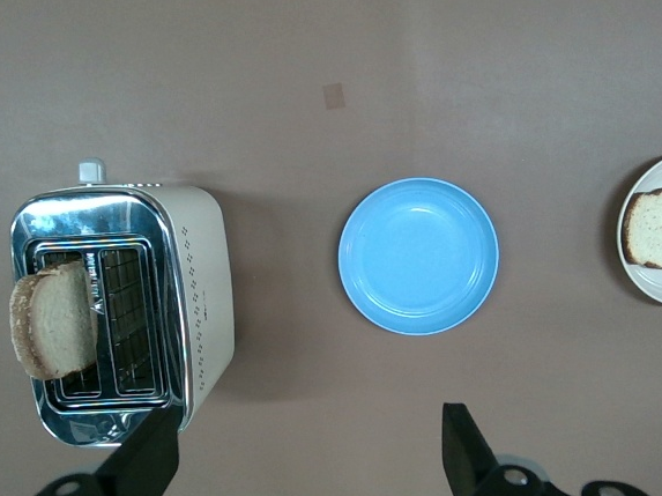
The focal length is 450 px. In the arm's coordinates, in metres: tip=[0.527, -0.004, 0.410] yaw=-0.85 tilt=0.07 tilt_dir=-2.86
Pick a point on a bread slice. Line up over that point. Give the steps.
Bread slice: pixel (53, 323)
Going straight down, the gripper lands at: (342, 245)
Offset right in the picture ≈ -0.247 m
Offset up in the picture ≈ -0.036 m
Picture right, in the arm's axes = (cos(yaw), sin(yaw)) = (cos(-0.85), sin(-0.85)) = (0.660, -0.751)
Picture up, in the arm's axes = (-sin(yaw), cos(yaw)) = (0.751, 0.660)
Move = offset right * picture right + offset up * picture up = -0.247 * (0.660, -0.751) + (-0.036) * (0.751, 0.660) = (-0.190, 0.162) m
Target = tip + move = (0.527, -0.004) + (-0.190, 0.162) = (0.337, 0.158) m
Distance to move = sqrt((-0.190)^2 + 0.162^2) = 0.250 m
Already lined up (within 0.02 m)? 0.250 >= 0.02, so no
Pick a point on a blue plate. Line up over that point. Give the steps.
Blue plate: pixel (418, 257)
Going straight down, the gripper lands at: (342, 245)
Offset right in the picture ≈ 0.097 m
Offset up in the picture ≈ -0.019 m
Picture right, in the arm's axes = (cos(yaw), sin(yaw)) = (cos(-0.85), sin(-0.85)) = (0.660, -0.751)
Picture up, in the arm's axes = (-sin(yaw), cos(yaw)) = (0.751, 0.660)
Move = offset right * picture right + offset up * picture up = 0.097 * (0.660, -0.751) + (-0.019) * (0.751, 0.660) = (0.050, -0.085) m
Target = tip + move = (0.527, -0.004) + (0.050, -0.085) = (0.577, -0.089) m
Distance to move = sqrt(0.050^2 + (-0.085)^2) = 0.099 m
Already lined up (within 0.02 m)? 0.099 >= 0.02, so no
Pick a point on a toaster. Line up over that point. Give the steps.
Toaster: pixel (148, 242)
Going straight down, the gripper lands at: (342, 245)
Offset right in the picture ≈ -0.169 m
Offset up in the picture ≈ 0.031 m
Picture right, in the arm's axes = (cos(yaw), sin(yaw)) = (cos(-0.85), sin(-0.85)) = (0.660, -0.751)
Picture up, in the arm's axes = (-sin(yaw), cos(yaw)) = (0.751, 0.660)
Move = offset right * picture right + offset up * picture up = -0.169 * (0.660, -0.751) + 0.031 * (0.751, 0.660) = (-0.088, 0.147) m
Target = tip + move = (0.527, -0.004) + (-0.088, 0.147) = (0.439, 0.143) m
Distance to move = sqrt((-0.088)^2 + 0.147^2) = 0.171 m
Already lined up (within 0.02 m)? 0.171 >= 0.02, so no
